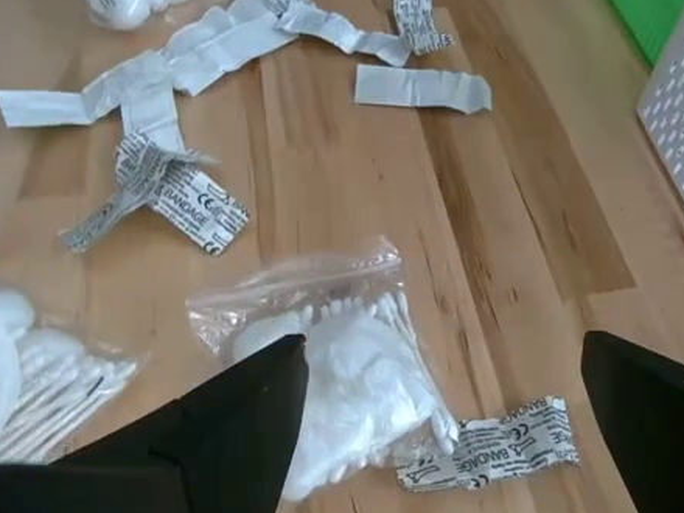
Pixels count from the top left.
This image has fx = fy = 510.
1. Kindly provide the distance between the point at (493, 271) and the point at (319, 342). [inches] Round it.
around 4 in
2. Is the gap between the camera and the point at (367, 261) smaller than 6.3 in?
no
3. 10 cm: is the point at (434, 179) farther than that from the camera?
yes
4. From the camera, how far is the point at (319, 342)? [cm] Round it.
around 22 cm
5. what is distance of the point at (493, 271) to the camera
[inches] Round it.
around 10 in
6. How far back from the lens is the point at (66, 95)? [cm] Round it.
around 30 cm
